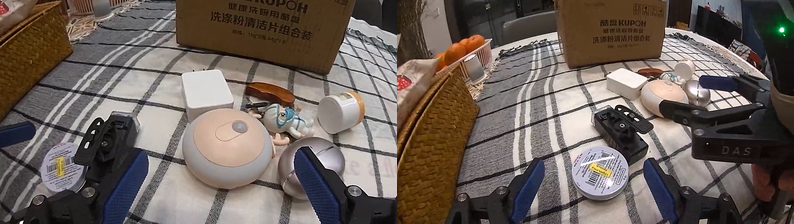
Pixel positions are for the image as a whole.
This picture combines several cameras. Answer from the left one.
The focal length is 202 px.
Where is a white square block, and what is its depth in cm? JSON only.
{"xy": [206, 93], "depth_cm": 19.0}
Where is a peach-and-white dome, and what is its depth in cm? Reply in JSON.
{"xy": [227, 150], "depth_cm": 13.5}
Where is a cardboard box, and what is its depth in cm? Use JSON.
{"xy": [263, 16], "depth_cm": 23.2}
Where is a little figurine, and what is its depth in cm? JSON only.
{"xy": [286, 122], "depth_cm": 17.3}
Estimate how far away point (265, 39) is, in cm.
25.2
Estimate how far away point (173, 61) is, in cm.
26.6
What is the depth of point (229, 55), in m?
0.287
